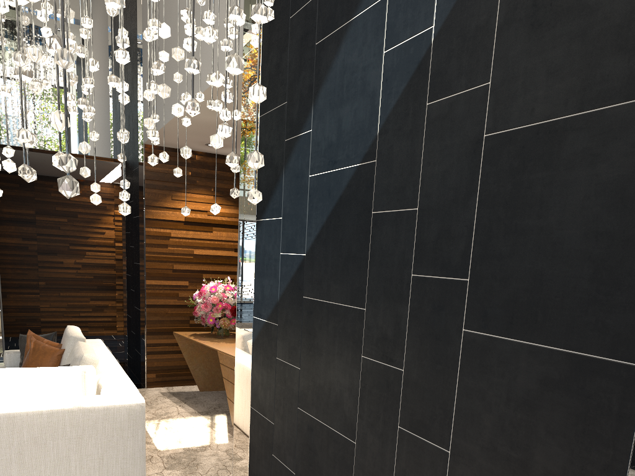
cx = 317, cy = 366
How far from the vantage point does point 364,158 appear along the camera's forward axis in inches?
81.4

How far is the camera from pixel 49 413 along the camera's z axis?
3.29m

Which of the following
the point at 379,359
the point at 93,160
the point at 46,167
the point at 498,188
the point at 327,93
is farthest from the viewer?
the point at 46,167

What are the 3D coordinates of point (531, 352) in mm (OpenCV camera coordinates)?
(566, -35, 1412)

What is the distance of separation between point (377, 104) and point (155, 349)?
4.99m

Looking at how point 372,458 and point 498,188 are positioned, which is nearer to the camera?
point 498,188

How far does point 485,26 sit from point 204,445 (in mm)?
3859

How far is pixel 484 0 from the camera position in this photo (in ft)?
4.92

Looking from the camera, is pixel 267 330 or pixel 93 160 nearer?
pixel 267 330

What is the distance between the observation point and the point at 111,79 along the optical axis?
1.51 meters

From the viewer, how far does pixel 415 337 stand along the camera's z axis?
1840 millimetres

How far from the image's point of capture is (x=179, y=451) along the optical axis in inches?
177

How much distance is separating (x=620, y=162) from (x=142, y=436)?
10.4ft

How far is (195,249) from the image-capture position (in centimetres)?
641

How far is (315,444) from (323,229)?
1001mm

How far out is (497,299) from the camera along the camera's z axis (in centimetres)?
151

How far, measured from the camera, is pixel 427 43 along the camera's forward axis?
1.72 meters

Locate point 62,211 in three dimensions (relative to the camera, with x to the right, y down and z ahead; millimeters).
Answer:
(-4509, -2735, 9448)

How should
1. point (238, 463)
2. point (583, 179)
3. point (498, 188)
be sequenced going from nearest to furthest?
point (583, 179) → point (498, 188) → point (238, 463)

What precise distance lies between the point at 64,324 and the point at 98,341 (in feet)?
16.1

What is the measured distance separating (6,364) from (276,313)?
3782 millimetres

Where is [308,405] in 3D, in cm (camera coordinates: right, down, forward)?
(-4, 19, 259)

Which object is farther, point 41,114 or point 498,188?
point 41,114
